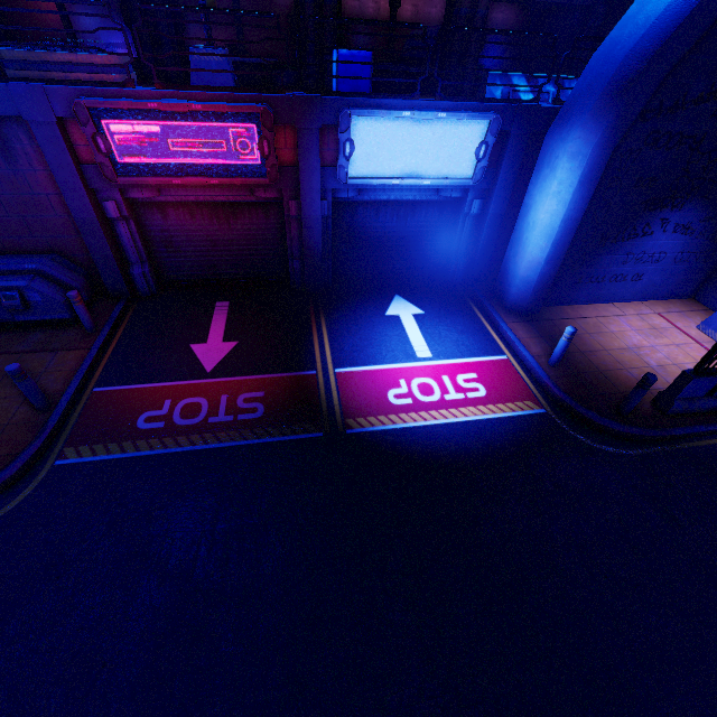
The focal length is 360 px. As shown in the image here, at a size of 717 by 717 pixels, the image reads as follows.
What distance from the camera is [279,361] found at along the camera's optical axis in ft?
27.9

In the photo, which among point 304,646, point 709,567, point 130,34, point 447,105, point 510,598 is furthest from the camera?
point 130,34

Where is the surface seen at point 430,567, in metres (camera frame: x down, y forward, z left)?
(3.09, 5.30, -1.07)

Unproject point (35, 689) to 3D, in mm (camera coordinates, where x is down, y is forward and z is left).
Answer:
(3813, 4129, 3722)

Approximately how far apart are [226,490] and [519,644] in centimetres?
477

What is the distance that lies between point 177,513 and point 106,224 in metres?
7.47

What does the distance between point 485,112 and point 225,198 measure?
664 centimetres

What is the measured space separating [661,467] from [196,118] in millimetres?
11479

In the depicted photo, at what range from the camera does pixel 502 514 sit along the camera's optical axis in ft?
19.5

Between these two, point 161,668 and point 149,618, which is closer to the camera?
point 161,668

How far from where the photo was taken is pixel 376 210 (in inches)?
408

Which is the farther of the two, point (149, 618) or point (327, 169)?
point (327, 169)

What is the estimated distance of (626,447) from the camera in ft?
23.3

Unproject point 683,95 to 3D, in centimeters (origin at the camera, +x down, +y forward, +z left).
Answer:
(-541, 738, -670)

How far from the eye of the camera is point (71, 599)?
479cm

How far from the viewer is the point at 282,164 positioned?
8664mm

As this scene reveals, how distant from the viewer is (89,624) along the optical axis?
4598 mm

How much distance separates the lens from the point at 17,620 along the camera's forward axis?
15.1 feet

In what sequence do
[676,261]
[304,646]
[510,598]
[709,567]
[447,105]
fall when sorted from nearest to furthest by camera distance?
[304,646] < [510,598] < [709,567] < [447,105] < [676,261]

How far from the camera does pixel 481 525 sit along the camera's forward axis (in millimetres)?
5801

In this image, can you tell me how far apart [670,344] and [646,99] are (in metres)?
5.90

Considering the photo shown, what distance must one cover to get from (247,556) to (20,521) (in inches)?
141
